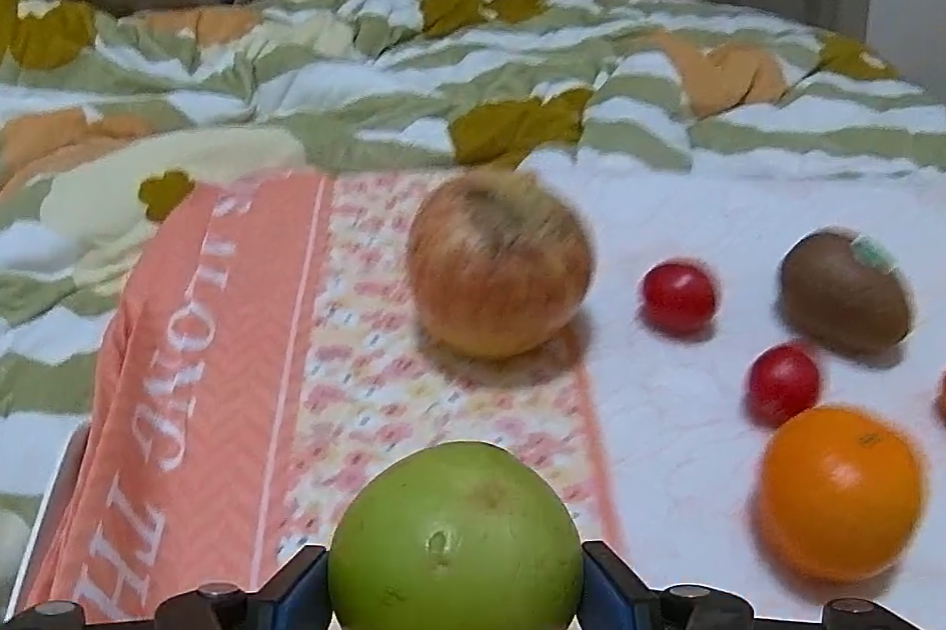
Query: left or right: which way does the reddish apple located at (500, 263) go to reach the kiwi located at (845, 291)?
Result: Right.
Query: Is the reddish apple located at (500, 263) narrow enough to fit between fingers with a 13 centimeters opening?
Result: Yes.
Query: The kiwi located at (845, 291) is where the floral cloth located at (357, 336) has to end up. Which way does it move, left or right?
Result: Right.
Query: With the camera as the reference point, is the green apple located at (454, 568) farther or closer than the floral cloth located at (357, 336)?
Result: Closer.
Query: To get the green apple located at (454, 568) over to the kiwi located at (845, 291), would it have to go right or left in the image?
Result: Right.
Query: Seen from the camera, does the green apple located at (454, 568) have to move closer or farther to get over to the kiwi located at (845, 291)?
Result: Farther.
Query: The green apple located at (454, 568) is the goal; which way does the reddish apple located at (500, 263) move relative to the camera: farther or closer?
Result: Closer.
